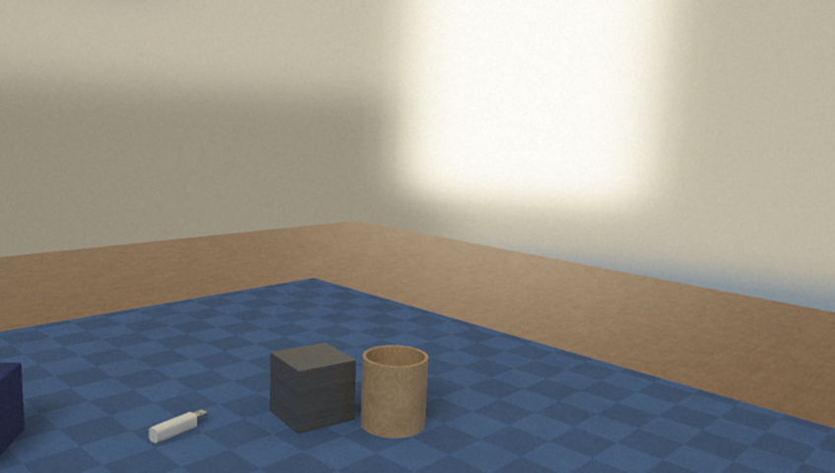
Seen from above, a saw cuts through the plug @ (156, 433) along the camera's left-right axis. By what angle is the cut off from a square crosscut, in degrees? 33 degrees.
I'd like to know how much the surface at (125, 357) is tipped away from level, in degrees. 0 degrees.
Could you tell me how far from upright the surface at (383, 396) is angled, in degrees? 0 degrees.
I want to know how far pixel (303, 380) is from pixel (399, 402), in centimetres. 8.0 cm.
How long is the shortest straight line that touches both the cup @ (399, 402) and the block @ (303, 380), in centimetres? 0.6 cm.
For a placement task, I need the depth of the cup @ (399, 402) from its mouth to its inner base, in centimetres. 5.8 cm.
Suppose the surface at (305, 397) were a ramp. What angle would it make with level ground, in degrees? 90 degrees.
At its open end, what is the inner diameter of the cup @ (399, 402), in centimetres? 5.0 cm.
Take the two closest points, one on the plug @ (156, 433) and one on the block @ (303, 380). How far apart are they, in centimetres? 5.5 cm.
